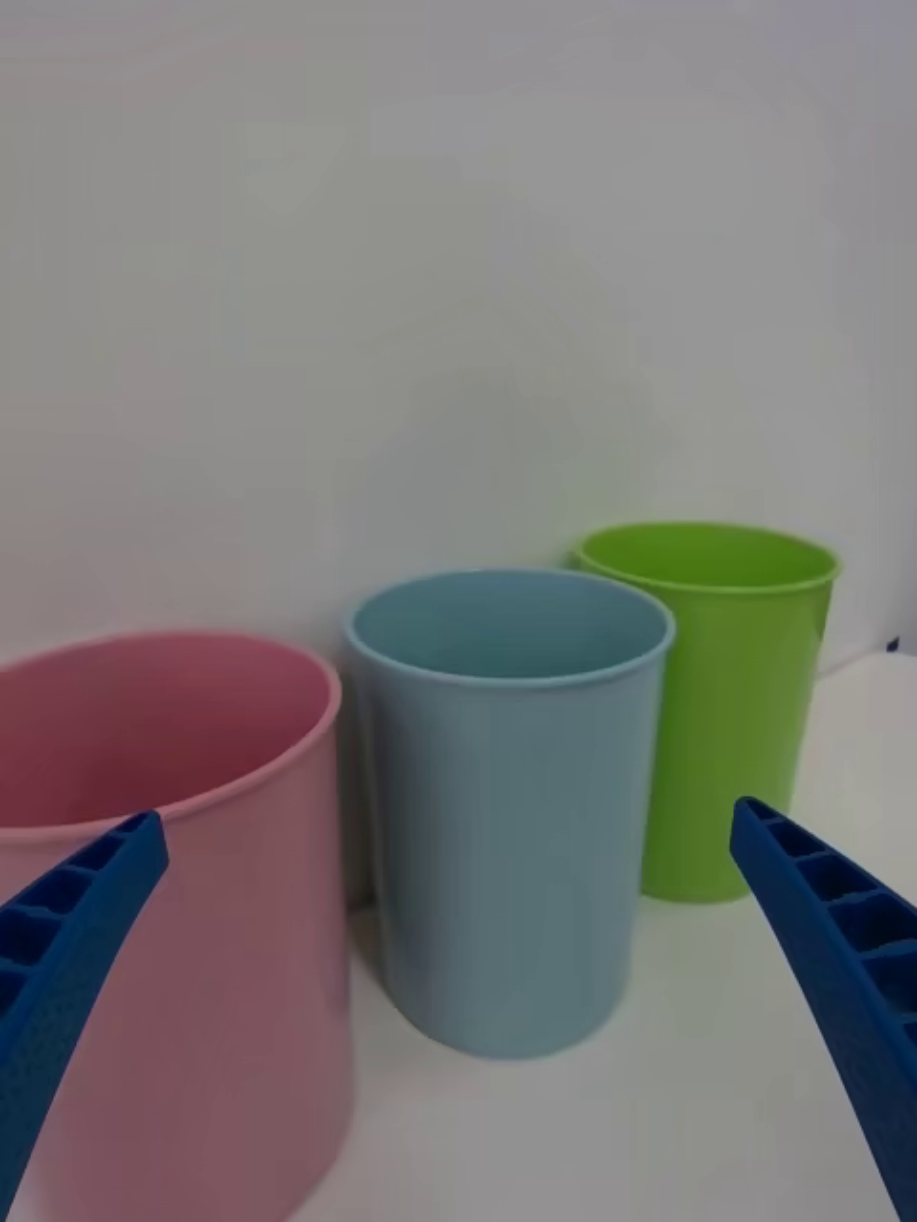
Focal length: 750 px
<question>Give the pixel coordinates of the pink bin.</question>
<answer>(172, 898)</answer>
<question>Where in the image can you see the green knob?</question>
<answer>Not in this picture</answer>
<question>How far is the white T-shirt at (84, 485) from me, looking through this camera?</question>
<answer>No white T-shirt in this image</answer>
<question>What would you say the width of the light blue bin at (505, 802) is?</question>
<answer>144mm</answer>
<question>Point to the lime green bin, then give the depth in millimetres.</question>
<answer>(717, 697), 443mm</answer>
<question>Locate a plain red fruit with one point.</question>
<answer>Not visible</answer>
